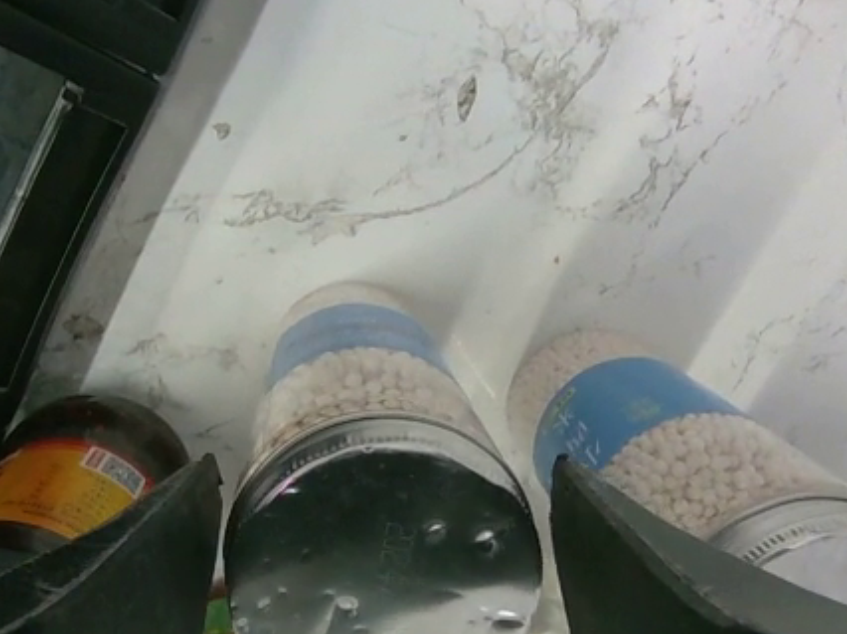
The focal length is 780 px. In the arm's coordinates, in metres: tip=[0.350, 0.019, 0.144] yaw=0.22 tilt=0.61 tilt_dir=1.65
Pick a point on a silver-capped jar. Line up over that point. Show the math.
Silver-capped jar: at (382, 543)
Going straight down, the gripper lands at: (384, 483)
Gap right in the picture ≈ -0.002 m
Gap up in the picture ≈ -0.004 m
Picture right, in the arm's axes = (cos(yaw), sin(yaw)) = (cos(0.22), sin(0.22)) = (0.976, 0.218)
Picture up, in the arm's axes = (-sin(yaw), cos(yaw)) = (-0.218, 0.976)
Move = gap right * picture right + gap up * picture up = -0.002 * (0.976, 0.218) + (-0.004) * (-0.218, 0.976) = (-0.001, -0.004) m
Goal = tip + move = (0.350, 0.019) + (-0.001, -0.004) = (0.349, 0.015) m
Distance to move = sqrt((-0.001)^2 + (-0.004)^2) = 0.004 m
Lined up before the move (within 0.02 m)? 0.004 < 0.02, so yes
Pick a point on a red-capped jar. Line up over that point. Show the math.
Red-capped jar: at (82, 458)
Going straight down, the gripper lands at: (384, 483)
Gap right in the picture ≈ -0.081 m
Gap up in the picture ≈ -0.023 m, after correcting for the viewing angle (in raw pixels, the point is above the landing spot)
Picture right, in the arm's axes = (cos(yaw), sin(yaw)) = (cos(0.22), sin(0.22)) = (0.976, 0.218)
Picture up, in the arm's axes = (-sin(yaw), cos(yaw)) = (-0.218, 0.976)
Move = gap right * picture right + gap up * picture up = -0.081 * (0.976, 0.218) + (-0.023) * (-0.218, 0.976) = (-0.074, -0.040) m
Goal = tip + move = (0.350, 0.019) + (-0.074, -0.040) = (0.276, -0.021) m
Distance to move = sqrt((-0.074)^2 + (-0.040)^2) = 0.084 m
Lined up before the move (within 0.02 m)? 0.084 >= 0.02, so no
